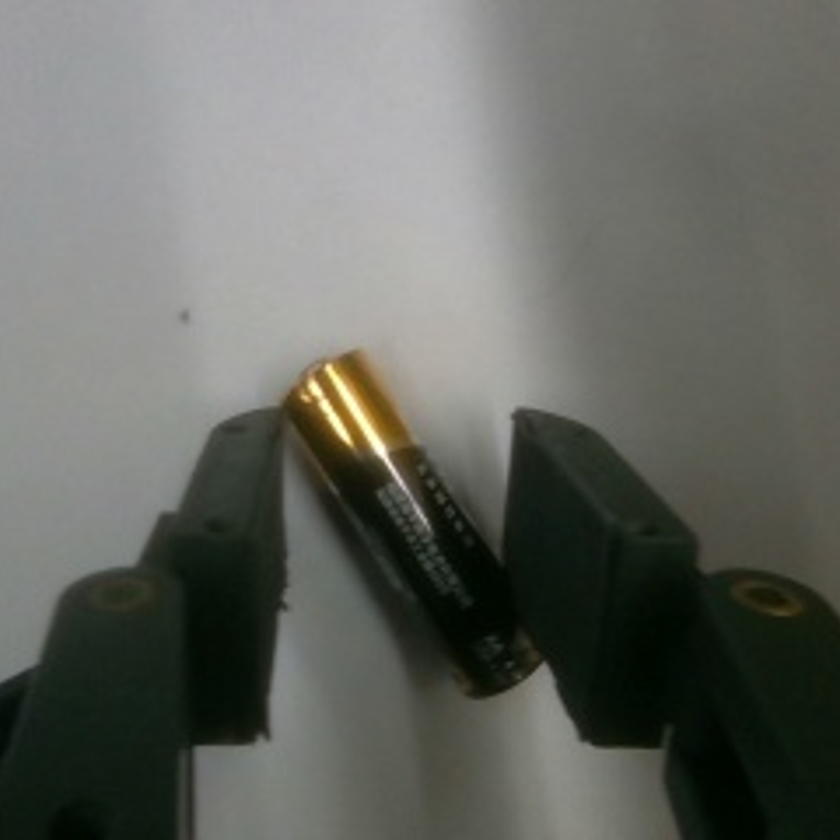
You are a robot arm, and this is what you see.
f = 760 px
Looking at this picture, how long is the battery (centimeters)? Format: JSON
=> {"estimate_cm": 5.0}
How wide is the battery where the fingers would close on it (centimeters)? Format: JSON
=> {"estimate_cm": 1.3}
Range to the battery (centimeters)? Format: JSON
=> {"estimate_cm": 10.0}
